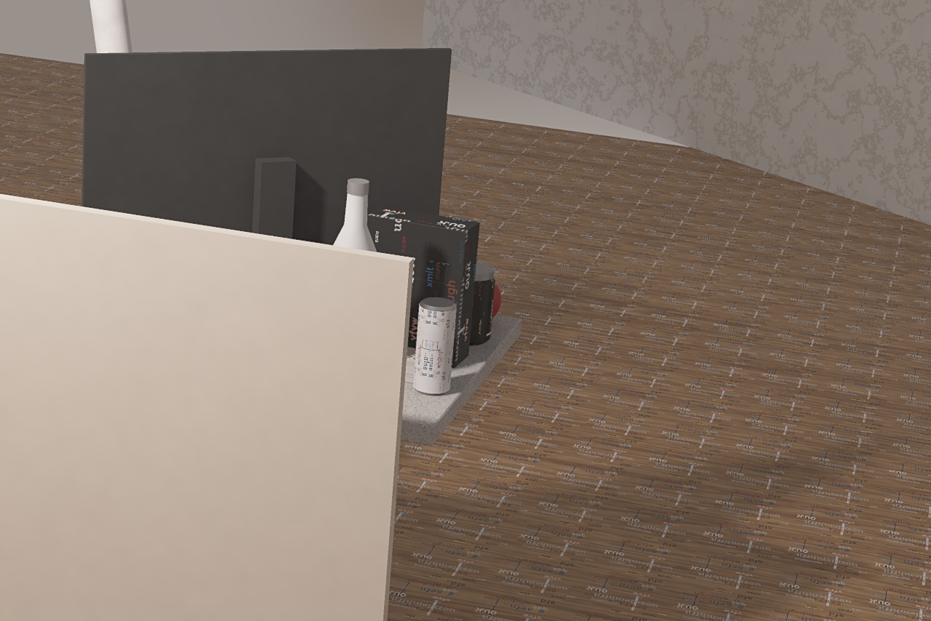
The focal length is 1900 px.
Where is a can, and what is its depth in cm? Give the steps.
Location: (434, 346)
Edge pixels: (431, 395), (438, 297)
Apparent size = √((438 - 431)² + (395 - 297)²) = 98 px
Physical size ≈ 14.2 cm
Distance = focal length × physical size / apparent size = 1900 × 14.2 / 98 = 275.3 cm
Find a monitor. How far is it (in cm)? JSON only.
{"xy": [264, 135], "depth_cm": 281.5}
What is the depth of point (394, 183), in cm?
294.2
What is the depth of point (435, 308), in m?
2.684
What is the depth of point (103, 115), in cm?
269.0
